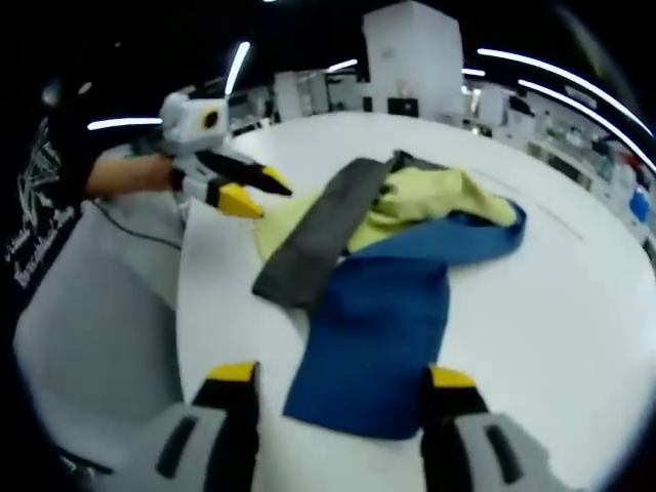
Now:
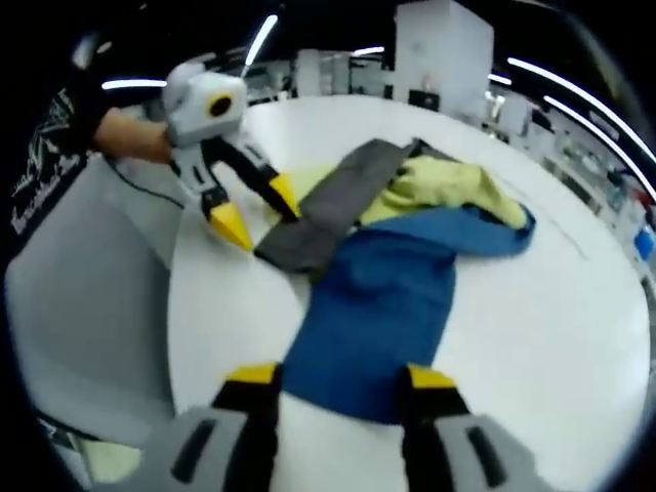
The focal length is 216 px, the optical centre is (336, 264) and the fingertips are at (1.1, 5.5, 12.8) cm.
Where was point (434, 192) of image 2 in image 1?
[417, 207]
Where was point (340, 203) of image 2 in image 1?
[328, 231]
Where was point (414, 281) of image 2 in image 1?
[407, 301]
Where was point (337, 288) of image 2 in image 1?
[333, 319]
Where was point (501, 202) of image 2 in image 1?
[487, 203]
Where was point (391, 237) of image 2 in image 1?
[379, 261]
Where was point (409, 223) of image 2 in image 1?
[397, 244]
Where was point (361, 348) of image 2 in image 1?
[362, 372]
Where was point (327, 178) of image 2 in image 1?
[313, 208]
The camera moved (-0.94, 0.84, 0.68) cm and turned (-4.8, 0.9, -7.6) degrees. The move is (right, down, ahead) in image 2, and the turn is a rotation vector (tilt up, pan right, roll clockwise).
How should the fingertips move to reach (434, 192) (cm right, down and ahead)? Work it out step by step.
Match in image 1: (417, 207)
Lens distortion: too large to triangulate
Estimated depth ≈ 19.0 cm
Right of the camera ≈ 9.6 cm
Down from the camera ≈ -7.2 cm
From the fingertips = (right, down, depth) - fingertips = (9.6, -7.2, 19.0) - (1.1, 5.5, 12.8) = (8.5, -12.7, 6.2) cm
Between the fingers? no
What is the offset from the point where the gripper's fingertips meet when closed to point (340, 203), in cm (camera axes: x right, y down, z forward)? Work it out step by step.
Match in image 1: (328, 231)
Lens distortion: small
With the camera's turn undone = (328, 231) rotated by (4.8, -0.9, 7.6) degrees = (330, 211)
Parallax in x = 330 - 340 = -10 px
Pixels from centre = 330 - 336 = -6 px
Depth = (focal length × move right - pixels from centre × move ahead) / parallax = (216 × (-0.94) - (-6) × 0.68) / (-10) = (-203.04 - (-4.08)) / (-10) = -198.96 / (-10) = 19.9 cm
Right of the camera ≈ 0.4 cm
Down from the camera ≈ -5.8 cm
From the fingertips = (right, down, depth) - fingertips = (0.4, -5.8, 19.9) - (1.1, 5.5, 12.8) = (-0.7, -11.3, 7.1) cm
Between the fingers? no
